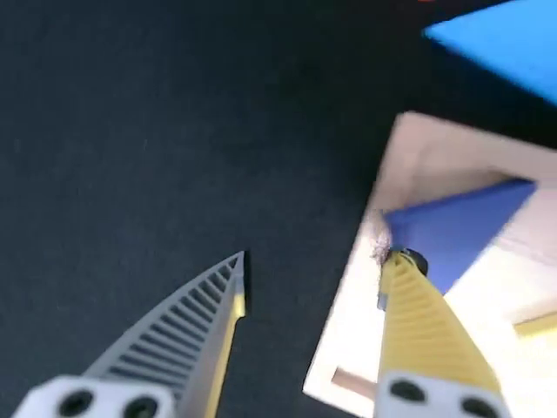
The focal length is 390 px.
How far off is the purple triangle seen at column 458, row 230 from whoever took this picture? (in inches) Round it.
5 in
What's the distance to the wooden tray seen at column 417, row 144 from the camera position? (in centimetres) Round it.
12 cm
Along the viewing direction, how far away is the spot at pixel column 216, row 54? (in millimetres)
129 mm
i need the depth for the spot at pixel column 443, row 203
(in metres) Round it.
0.12 m
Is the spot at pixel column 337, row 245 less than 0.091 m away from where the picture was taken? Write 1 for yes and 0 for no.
0
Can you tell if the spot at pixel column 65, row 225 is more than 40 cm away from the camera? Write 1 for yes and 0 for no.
0
